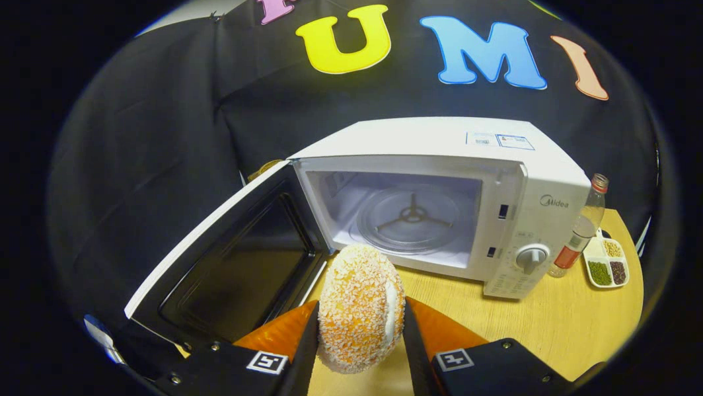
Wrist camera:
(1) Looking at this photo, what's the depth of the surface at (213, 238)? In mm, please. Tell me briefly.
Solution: Its depth is about 196 millimetres.
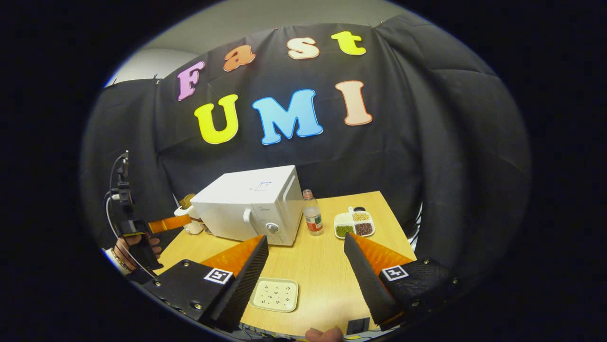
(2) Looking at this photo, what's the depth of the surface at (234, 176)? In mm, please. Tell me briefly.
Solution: Its depth is about 667 millimetres.
